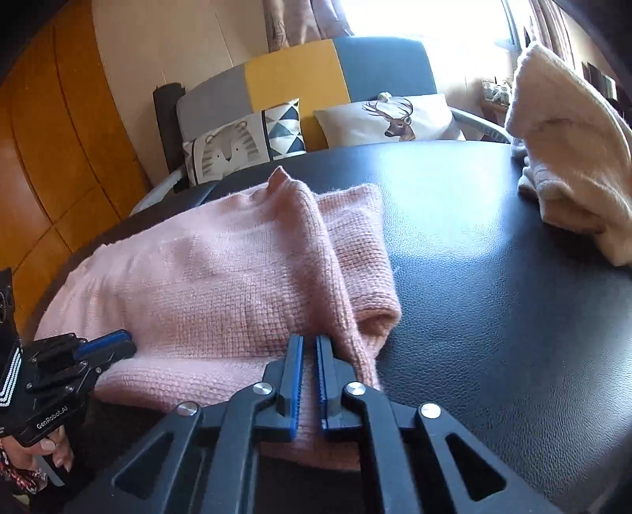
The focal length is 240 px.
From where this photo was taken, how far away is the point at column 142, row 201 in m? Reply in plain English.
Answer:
About 0.696 m from the camera.
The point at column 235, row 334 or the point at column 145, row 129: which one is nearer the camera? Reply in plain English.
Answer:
The point at column 235, row 334.
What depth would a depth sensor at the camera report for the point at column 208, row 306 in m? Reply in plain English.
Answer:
The depth is 0.135 m.
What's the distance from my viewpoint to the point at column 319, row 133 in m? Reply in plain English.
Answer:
Estimated at 0.804 m.
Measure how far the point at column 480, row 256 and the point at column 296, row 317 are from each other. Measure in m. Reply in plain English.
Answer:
0.153 m
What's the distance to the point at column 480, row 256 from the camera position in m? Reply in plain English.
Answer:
The point at column 480, row 256 sits about 0.161 m away.
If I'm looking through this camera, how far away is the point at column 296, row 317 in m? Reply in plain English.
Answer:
It's roughly 0.122 m from the lens.
